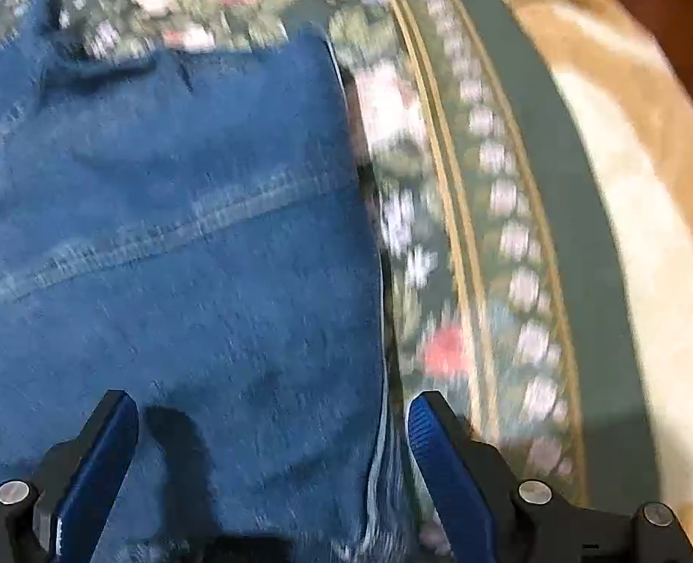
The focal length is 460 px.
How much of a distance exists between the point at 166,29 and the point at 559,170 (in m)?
0.255

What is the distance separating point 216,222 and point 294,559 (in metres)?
0.114

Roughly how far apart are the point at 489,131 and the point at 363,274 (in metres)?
0.084

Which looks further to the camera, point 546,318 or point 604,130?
point 604,130

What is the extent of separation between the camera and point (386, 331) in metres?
0.149

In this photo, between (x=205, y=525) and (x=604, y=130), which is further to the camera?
(x=604, y=130)

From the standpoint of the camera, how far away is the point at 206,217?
0.526 feet

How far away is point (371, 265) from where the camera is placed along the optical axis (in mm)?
154

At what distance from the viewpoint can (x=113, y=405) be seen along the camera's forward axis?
0.318 feet

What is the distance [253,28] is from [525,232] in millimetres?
205

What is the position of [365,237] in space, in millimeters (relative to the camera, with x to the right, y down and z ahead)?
(7, -15, 159)

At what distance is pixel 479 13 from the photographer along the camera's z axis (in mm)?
208

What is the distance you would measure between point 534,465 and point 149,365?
12.4cm

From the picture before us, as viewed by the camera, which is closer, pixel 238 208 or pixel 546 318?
pixel 546 318

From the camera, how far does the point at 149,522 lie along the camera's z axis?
113 millimetres

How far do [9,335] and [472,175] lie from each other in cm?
19.6

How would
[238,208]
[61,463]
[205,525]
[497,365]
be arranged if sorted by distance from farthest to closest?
[238,208] > [497,365] > [205,525] > [61,463]

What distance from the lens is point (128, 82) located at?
0.222 metres

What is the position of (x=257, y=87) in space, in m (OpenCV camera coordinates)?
(-0.037, -0.087, 0.189)

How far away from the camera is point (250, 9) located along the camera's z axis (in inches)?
10.16

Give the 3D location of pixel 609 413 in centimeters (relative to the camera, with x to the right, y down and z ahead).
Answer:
(8.4, 4.0, 12.3)

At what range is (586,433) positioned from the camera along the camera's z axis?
0.400 feet

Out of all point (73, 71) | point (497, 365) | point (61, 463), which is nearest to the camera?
point (61, 463)
